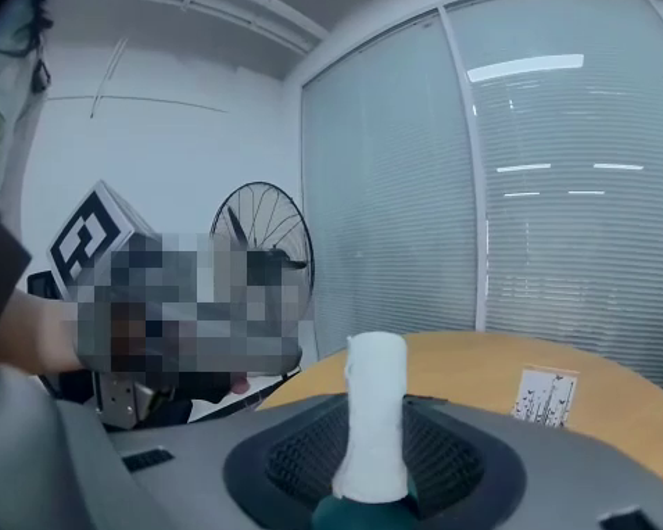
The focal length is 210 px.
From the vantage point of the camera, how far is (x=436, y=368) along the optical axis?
1.592 ft

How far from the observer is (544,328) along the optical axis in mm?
503

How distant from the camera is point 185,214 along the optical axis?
4.302 ft

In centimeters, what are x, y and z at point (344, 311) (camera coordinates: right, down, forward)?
(7.8, 29.0, 129.1)

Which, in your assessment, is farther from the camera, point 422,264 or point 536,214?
point 422,264

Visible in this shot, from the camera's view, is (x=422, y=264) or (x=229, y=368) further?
(x=422, y=264)

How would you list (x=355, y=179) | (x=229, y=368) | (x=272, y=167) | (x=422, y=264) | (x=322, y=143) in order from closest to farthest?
1. (x=229, y=368)
2. (x=422, y=264)
3. (x=355, y=179)
4. (x=322, y=143)
5. (x=272, y=167)

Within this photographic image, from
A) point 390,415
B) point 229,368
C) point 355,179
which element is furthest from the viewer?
point 355,179

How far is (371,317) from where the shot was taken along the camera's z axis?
113.0cm

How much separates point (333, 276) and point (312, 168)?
0.774m

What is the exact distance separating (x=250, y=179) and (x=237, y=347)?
1692 mm

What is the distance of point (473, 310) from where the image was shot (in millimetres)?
705

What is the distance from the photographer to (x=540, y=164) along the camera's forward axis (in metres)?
0.497

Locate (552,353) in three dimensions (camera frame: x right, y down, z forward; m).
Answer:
(0.683, 0.261, 0.395)

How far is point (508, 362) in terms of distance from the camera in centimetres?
42.5

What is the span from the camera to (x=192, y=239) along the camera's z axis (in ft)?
4.369

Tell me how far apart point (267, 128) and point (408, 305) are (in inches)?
69.68

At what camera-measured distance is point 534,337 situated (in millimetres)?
526

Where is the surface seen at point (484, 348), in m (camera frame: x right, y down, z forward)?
(0.495, 0.269, 0.533)

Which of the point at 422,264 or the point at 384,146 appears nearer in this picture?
the point at 422,264

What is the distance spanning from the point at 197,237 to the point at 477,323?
65.98 inches

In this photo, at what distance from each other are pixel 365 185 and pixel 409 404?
3.756 feet

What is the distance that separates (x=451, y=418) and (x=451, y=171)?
93.8 cm
